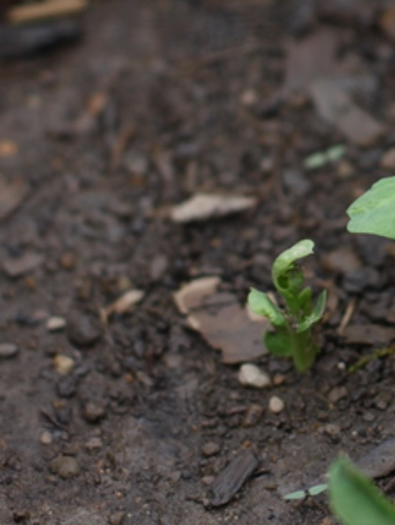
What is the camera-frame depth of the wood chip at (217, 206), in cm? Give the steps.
Edge pixels: (167, 214), (257, 199)
Real span across the view: about 2.8 cm
Span in pixels = sqrt((257 - 167)^2 + (214 - 199)^2) = 91 px
Focal length: about 3410 px
Depth = focal length * real span / span in pixels = 3410 * 2.8 / 91 = 104.9 cm
